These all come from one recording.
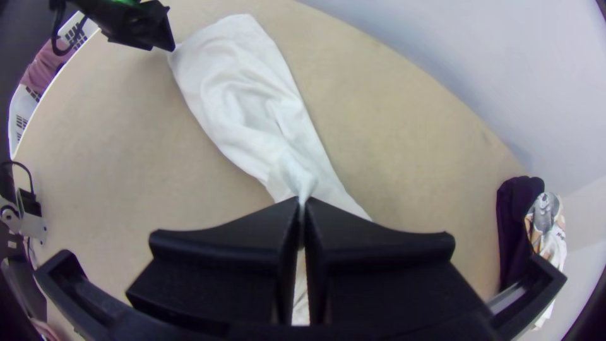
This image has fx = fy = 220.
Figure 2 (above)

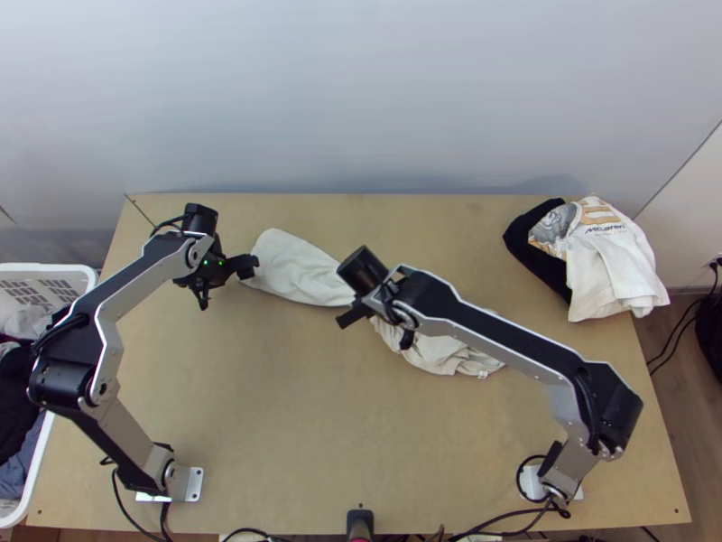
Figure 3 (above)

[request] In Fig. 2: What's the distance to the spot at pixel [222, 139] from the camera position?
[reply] 23.4 cm
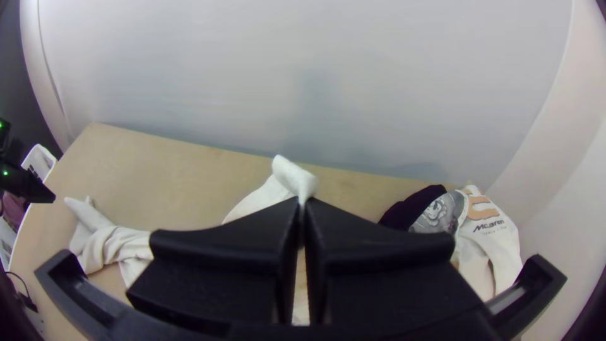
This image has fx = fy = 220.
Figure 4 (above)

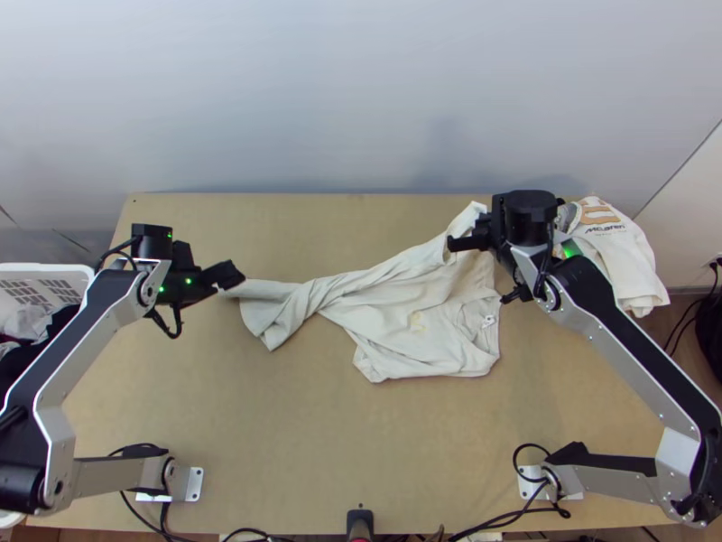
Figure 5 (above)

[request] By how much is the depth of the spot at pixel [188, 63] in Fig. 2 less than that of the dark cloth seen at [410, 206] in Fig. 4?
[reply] 6.6 cm
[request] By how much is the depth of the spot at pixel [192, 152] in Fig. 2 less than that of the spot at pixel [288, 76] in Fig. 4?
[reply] 16.5 cm
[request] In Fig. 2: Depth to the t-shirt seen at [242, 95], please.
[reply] 25.3 cm
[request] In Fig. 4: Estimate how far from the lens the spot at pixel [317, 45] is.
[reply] 35.8 cm
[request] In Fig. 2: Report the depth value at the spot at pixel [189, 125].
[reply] 24.9 cm
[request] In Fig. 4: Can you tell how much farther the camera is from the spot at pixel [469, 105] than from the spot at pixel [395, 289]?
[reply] 35.6 cm
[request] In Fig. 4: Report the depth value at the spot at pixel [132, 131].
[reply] 50.3 cm
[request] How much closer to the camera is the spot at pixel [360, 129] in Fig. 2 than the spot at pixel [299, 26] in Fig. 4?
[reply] 5.4 cm
